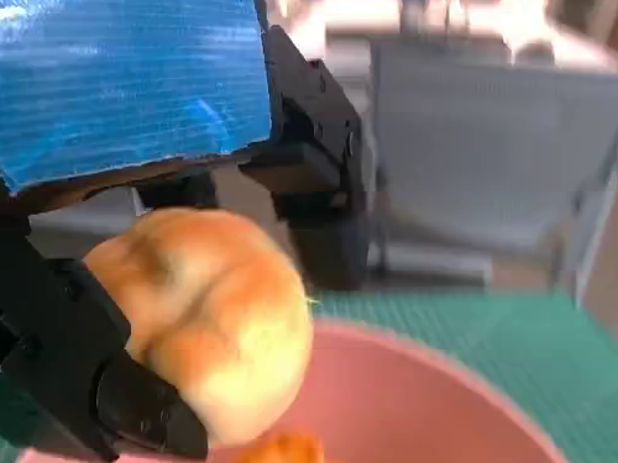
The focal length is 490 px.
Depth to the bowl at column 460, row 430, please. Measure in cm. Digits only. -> 22.1
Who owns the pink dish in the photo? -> The photo cannot reveal this.
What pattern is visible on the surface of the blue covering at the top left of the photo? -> Fine, roughly parallel lines
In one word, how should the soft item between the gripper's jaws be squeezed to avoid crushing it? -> Gently
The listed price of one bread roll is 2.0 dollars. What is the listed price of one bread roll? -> The listed price of one bread roll is 2.0 dollars.
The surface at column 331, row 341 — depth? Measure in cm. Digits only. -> 24.7
